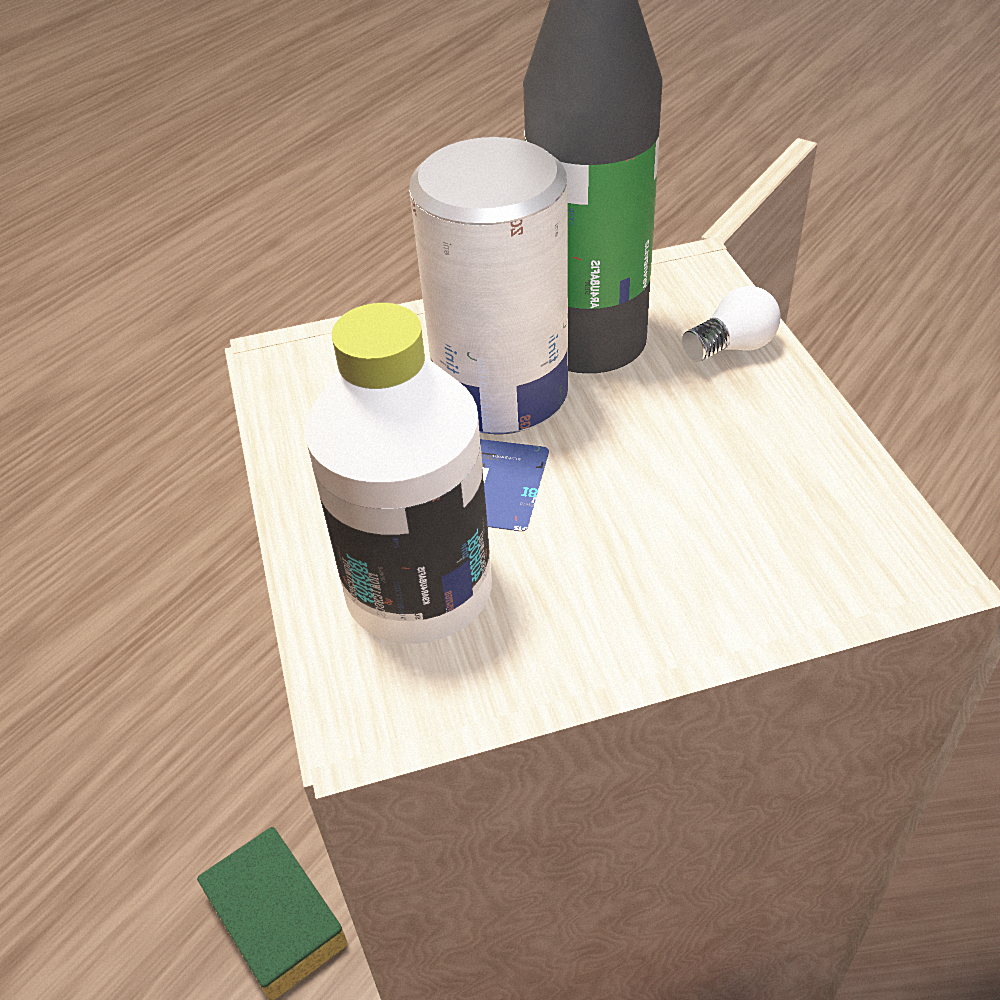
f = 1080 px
The distance between the camera and pixel (104, 843) comes out to 924 mm.
Looking through the camera, the bottle near (400, 481) is about 367 mm away.
The distance between the lens and the can near (496, 275) is 446 mm.
The actual distance between the bulb near (735, 324) and the sponge near (272, 912) is close to 591 mm.
From the can near (496, 275) to the bottle near (400, 481) it is 122 mm.
The distance from pixel (277, 923) to pixel (332, 678) is 496 mm.
